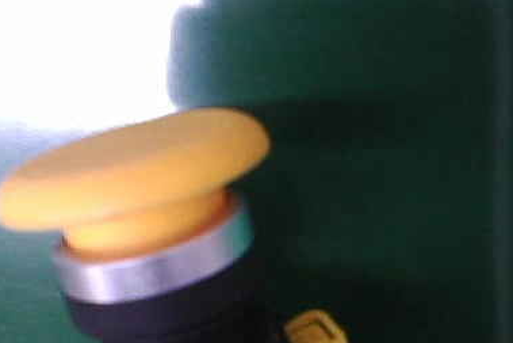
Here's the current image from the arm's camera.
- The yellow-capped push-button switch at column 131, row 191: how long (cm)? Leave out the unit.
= 3.7
